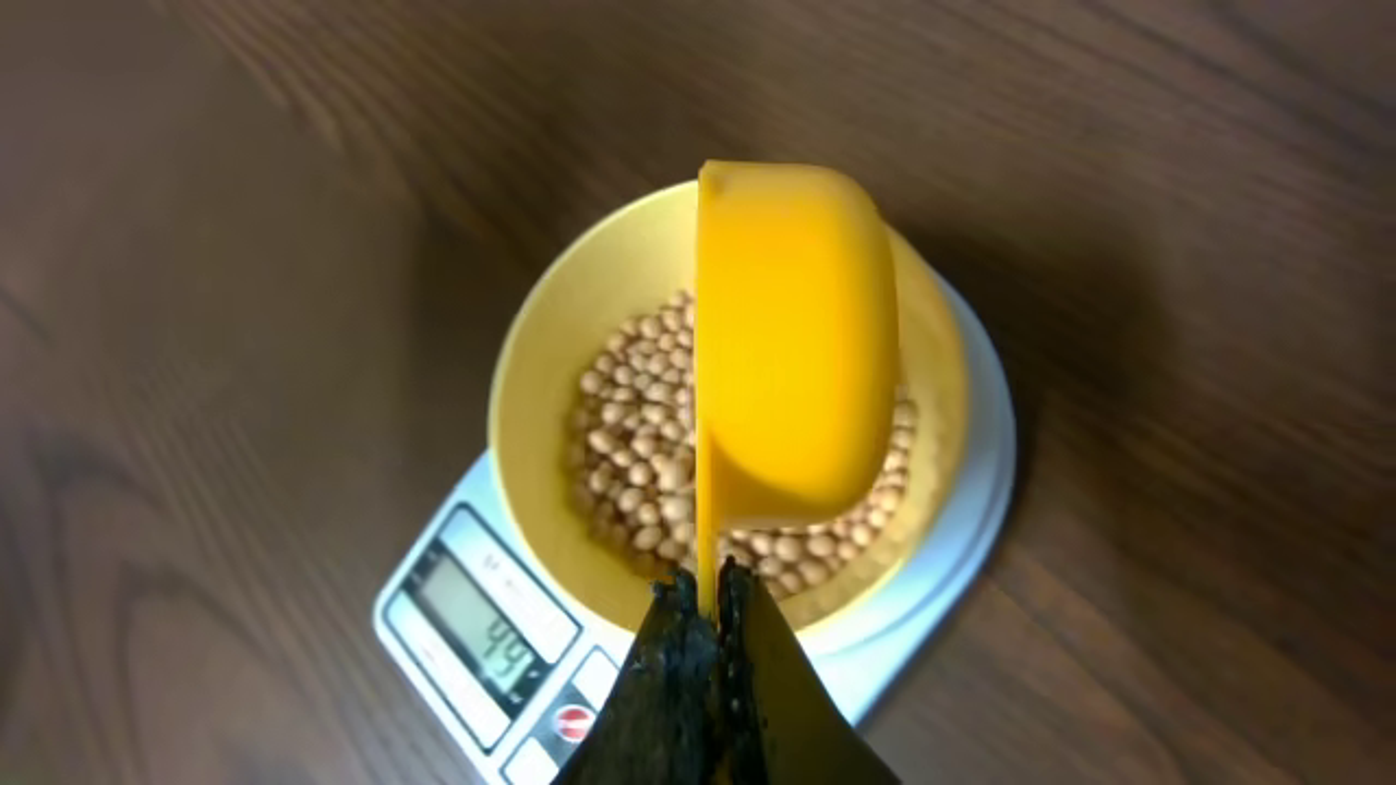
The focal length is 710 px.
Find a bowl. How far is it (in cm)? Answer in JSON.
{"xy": [622, 269], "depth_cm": 20.7}
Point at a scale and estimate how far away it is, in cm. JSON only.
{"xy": [507, 655], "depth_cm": 23.9}
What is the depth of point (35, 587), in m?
0.341
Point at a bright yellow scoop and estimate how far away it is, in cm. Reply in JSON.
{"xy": [797, 284], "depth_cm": 10.1}
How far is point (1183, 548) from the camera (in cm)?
20.6
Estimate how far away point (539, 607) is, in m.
0.237
